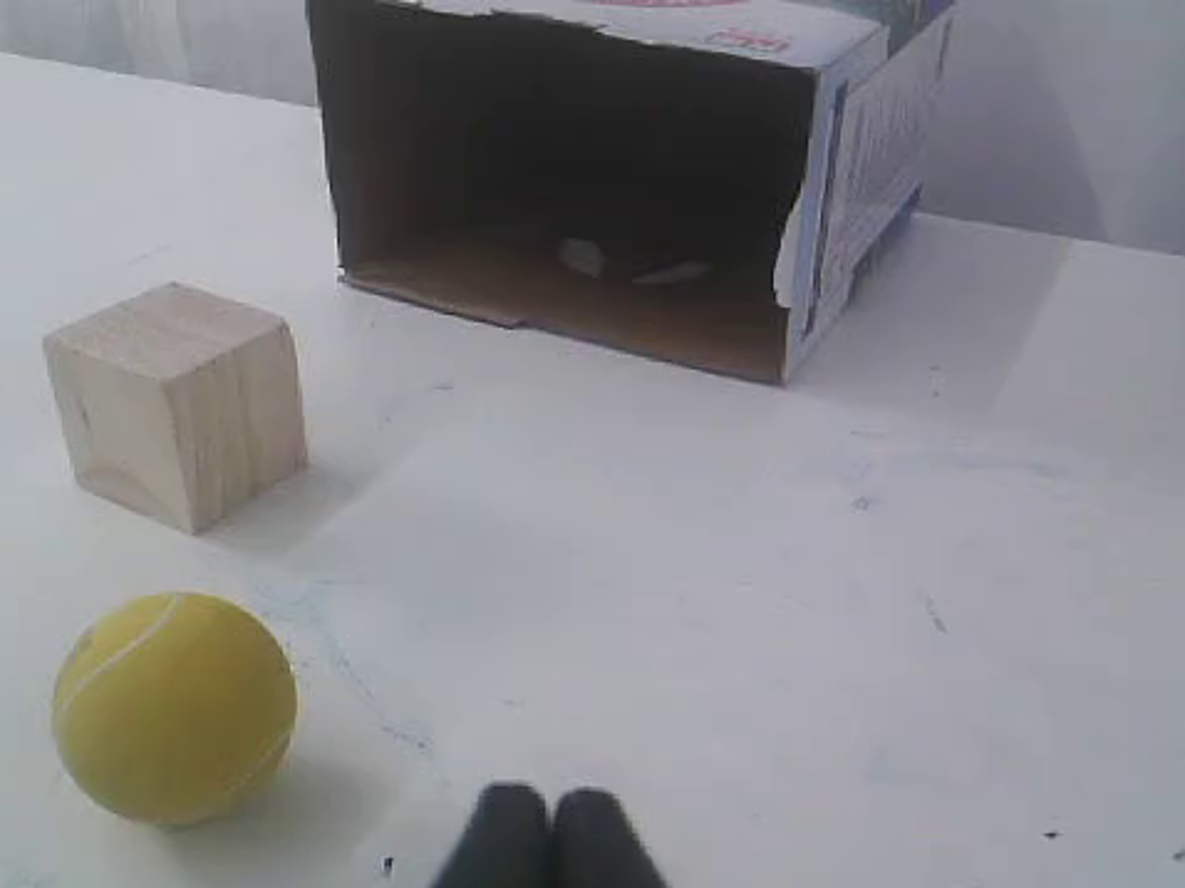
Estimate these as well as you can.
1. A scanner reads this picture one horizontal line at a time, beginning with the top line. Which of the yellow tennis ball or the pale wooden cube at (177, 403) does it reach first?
The pale wooden cube.
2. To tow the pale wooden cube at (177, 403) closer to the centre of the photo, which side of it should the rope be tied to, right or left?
Right.
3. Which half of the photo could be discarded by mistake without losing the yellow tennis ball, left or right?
Right.
